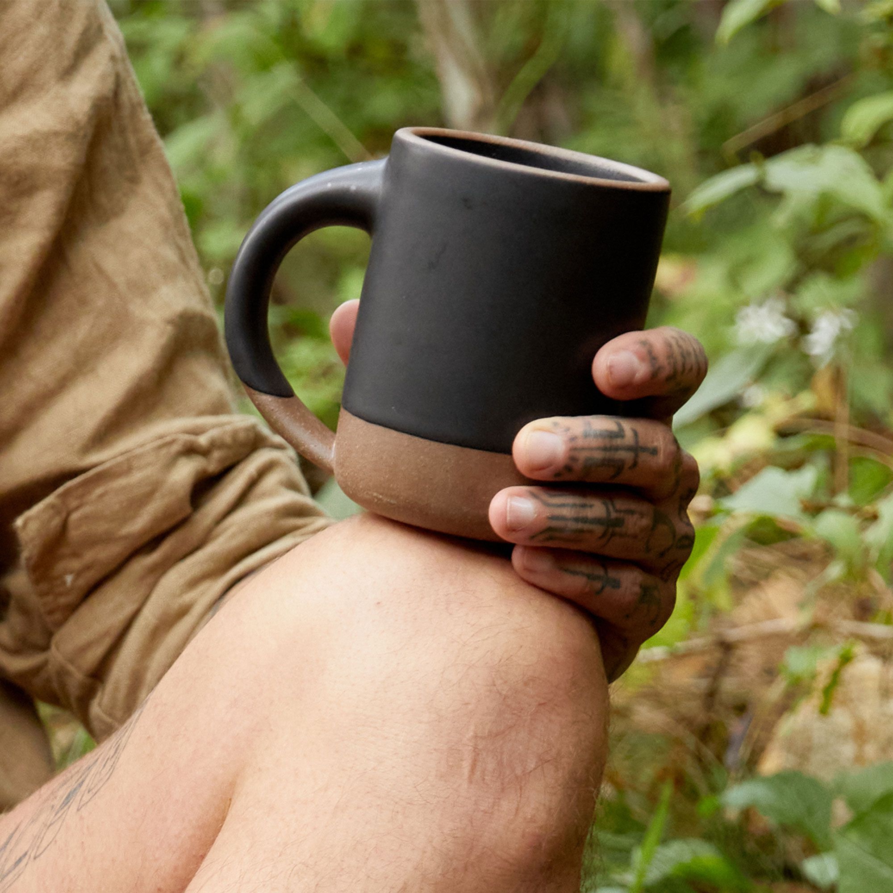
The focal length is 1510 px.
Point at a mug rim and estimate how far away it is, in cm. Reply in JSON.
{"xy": [538, 148], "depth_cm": 48.7}
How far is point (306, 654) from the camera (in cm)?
45.7
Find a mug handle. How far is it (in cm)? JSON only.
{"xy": [258, 279], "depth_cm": 48.9}
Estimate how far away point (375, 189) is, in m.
0.467
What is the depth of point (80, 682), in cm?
60.4
